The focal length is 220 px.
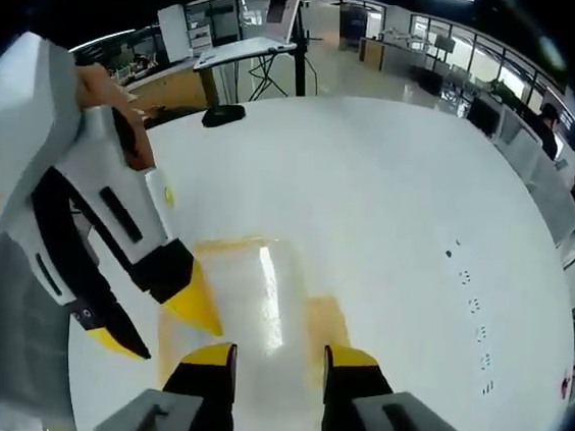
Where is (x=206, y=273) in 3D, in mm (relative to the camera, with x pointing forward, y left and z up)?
(231, 94, -66)

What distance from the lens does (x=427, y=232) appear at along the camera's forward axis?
261mm

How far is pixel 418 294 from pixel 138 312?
13.45 inches

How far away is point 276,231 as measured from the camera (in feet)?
0.867

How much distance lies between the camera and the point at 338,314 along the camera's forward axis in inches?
7.92

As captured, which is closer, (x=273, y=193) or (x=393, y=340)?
(x=393, y=340)

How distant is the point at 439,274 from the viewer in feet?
0.728

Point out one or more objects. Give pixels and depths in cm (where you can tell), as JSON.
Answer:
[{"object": "yellow latch", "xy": [327, 322], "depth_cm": 19.7}, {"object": "container", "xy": [254, 307], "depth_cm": 20.8}, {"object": "laptop", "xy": [279, 6]}]

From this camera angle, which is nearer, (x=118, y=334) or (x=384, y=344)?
(x=118, y=334)

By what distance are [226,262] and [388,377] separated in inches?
8.85

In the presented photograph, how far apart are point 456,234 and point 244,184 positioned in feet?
1.110

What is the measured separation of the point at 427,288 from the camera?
212 millimetres

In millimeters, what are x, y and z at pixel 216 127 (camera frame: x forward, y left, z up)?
(433, 153, 199)

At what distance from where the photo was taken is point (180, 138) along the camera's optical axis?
0.423 metres

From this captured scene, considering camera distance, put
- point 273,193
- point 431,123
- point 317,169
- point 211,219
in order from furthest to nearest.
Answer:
point 431,123 → point 317,169 → point 273,193 → point 211,219

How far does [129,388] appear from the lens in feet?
0.444

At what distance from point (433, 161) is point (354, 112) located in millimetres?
219

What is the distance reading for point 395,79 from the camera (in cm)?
309.9
